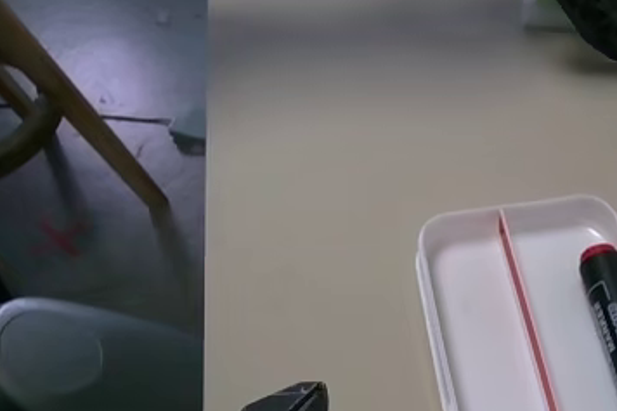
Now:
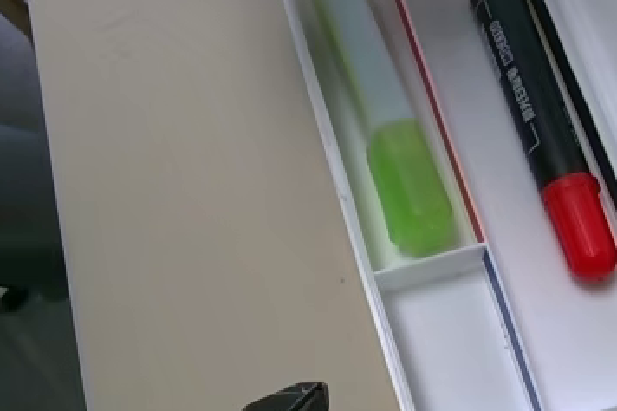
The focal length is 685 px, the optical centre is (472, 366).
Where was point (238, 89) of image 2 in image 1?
[372, 343]
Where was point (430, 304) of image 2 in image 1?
out of view
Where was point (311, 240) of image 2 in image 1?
out of view
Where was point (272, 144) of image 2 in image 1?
[397, 395]
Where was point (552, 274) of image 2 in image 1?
out of view
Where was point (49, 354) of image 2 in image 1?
out of view
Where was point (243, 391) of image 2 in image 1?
out of view
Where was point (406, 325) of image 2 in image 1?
out of view
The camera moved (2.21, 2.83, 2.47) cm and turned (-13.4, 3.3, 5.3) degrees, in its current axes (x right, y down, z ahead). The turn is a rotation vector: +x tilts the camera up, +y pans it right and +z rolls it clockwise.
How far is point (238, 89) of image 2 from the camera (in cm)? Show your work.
In image 1: (372, 343)
Lens distortion: small
With the camera's turn undone = (372, 343) rotated by (13.4, -3.3, -5.3) degrees = (318, 189)
Disparity in y = 189 - 89 = 100 px
Pixels from centre = 189 - 366 = -177 px
Depth = (focal length · move down - pixels from centre · move ahead) / disparity = (685 · 2.83 - (-177) · 2.47) / 100 = (1938.55 - (-437.19)) / 100 = 2375.74 / 100 = 23.8 cm
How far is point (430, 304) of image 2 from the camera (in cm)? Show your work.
In image 1: out of view, so can't triangulate
Estimated depth ≈ 20.9 cm
